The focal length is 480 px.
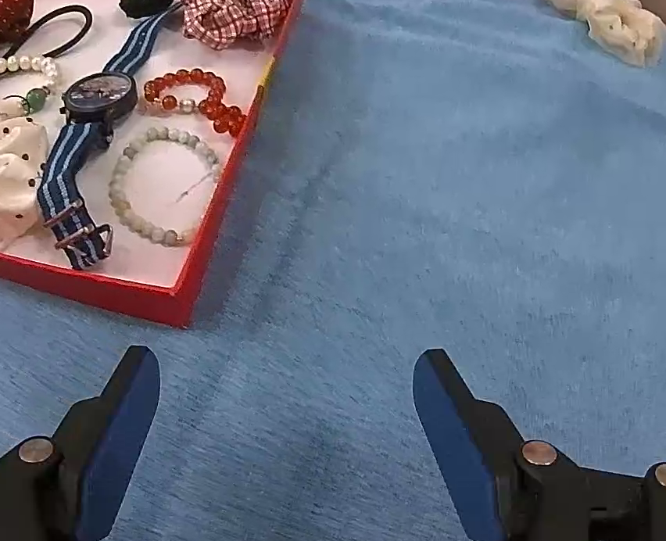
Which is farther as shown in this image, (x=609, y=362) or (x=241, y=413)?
(x=609, y=362)

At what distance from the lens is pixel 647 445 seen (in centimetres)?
16.7

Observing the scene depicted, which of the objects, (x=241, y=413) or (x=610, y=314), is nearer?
(x=241, y=413)

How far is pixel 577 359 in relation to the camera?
0.187 metres

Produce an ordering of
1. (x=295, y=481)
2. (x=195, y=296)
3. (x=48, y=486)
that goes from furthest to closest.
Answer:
1. (x=195, y=296)
2. (x=295, y=481)
3. (x=48, y=486)

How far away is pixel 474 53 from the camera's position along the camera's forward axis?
29.1 cm

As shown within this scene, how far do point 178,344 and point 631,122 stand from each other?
0.316m

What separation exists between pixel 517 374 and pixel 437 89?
0.172 metres

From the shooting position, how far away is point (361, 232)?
20.8 centimetres

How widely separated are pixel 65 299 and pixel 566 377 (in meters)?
0.207

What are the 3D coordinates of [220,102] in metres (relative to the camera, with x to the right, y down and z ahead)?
(-0.055, -0.082, 0.221)

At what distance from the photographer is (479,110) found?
26.1 centimetres

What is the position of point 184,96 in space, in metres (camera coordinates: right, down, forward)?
(-0.077, -0.091, 0.233)

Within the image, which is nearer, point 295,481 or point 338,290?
point 295,481

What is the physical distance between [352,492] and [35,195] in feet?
0.550

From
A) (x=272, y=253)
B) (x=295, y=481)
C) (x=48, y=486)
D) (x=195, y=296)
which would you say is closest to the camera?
(x=48, y=486)

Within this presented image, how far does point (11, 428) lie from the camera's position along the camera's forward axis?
0.143 metres

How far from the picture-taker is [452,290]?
7.79 inches

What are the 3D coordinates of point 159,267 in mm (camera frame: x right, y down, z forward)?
(-69, 0, 184)

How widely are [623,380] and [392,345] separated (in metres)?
0.110

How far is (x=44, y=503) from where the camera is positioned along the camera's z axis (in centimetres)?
6.1

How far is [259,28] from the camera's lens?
253mm

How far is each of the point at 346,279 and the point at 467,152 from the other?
0.106 metres
